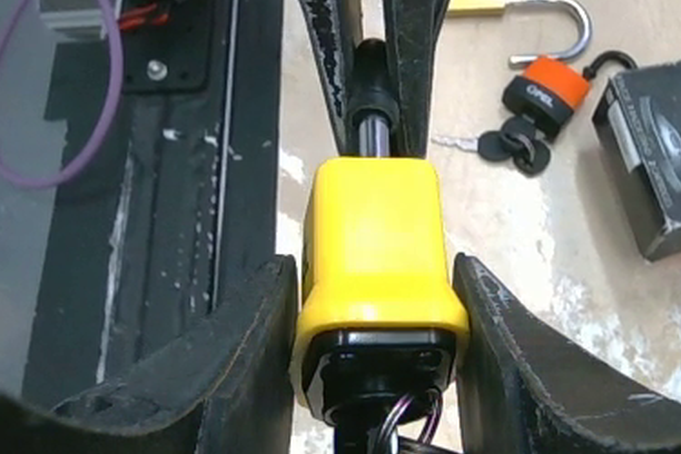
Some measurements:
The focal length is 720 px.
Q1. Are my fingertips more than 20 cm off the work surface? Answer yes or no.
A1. Yes.

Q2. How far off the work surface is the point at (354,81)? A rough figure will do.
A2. 30 cm.

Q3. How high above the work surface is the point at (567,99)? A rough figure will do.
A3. 2 cm.

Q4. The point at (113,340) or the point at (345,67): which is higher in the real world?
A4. The point at (345,67).

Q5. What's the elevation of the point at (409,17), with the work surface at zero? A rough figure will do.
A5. 31 cm.

